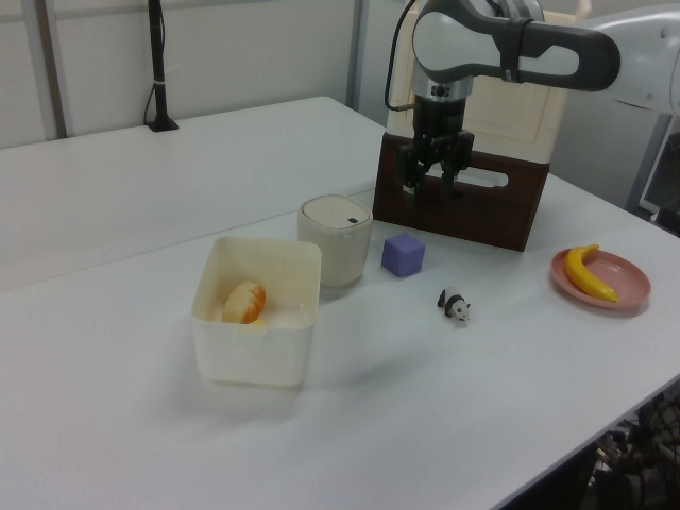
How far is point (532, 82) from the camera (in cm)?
69.7
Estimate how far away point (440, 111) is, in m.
0.914
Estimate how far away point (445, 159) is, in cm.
99.1
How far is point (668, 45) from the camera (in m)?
0.618
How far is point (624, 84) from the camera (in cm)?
64.9
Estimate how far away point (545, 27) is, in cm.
67.6
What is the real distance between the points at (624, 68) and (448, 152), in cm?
35.5
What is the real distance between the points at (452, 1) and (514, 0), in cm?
9.7
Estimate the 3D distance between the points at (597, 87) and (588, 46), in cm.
4.3
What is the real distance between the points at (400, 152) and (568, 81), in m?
0.315
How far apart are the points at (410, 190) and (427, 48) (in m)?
0.267
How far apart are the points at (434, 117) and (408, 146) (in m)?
0.056
